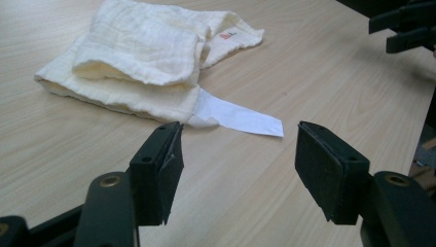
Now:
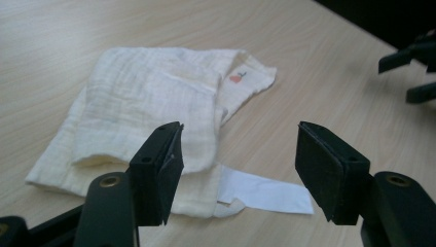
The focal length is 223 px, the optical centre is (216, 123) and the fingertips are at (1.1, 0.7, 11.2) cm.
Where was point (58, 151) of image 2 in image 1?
[62, 63]
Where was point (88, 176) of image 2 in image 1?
[85, 84]
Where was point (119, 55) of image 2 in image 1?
[121, 2]
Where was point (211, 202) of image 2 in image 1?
[187, 112]
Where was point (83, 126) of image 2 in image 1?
[84, 45]
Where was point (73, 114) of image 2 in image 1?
[79, 41]
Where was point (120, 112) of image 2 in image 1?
[117, 41]
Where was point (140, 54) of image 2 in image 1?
[140, 5]
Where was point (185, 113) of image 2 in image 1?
[171, 43]
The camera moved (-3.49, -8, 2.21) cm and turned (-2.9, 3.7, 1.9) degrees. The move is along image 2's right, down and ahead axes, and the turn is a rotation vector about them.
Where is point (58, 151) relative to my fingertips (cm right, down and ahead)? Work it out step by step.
Same point in image 1: (62, 63)
Lens distortion: small
Without the rotation = (62, 63) rotated by (2.9, -3.7, -1.9) degrees = (35, 53)
Disparity in y = 53 - 151 = -98 px
Pixels from centre = 53 - 123 = -70 px
Depth = (focal length * move down - pixels from centre * move ahead) / disparity = (223 * (-8) - (-70) * 2.21) / (-98) = (-1784 - (-154.7)) / (-98) = -1629.3 / (-98) = 16.6 cm
Right of the camera ~ -12.0 cm
Down from the camera ~ 2.1 cm
From the fingertips = (right, down, depth) - fingertips = (-12.0, 2.1, 16.6) - (1.1, 0.7, 11.2) = (-13.1, 1.4, 5.4) cm
Between the fingers? no
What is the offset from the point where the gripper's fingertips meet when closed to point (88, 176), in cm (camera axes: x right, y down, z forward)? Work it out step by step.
Same point in image 1: (85, 84)
Lens distortion: small
Without the rotation = (85, 84) rotated by (2.9, -3.7, -1.9) degrees = (62, 75)
Disparity in y = 75 - 176 = -101 px
Pixels from centre = 75 - 123 = -48 px
Depth = (focal length * move down - pixels from centre * move ahead) / disparity = (223 * (-8) - (-48) * 2.21) / (-101) = (-1784 - (-106.08)) / (-101) = -1677.92 / (-101) = 16.6 cm
Right of the camera = (x - centre x) * depth / focal length = (88 - 216) * 16.6 / 223 = -9.5 cm
Down from the camera = (y - centre y) * depth / focal length = (176 - 123) * 16.6 / 223 = 3.9 cm
From the fingertips = (right, down, depth) - fingertips = (-9.5, 3.9, 16.6) - (1.1, 0.7, 11.2) = (-10.6, 3.2, 5.4) cm
Between the fingers? no
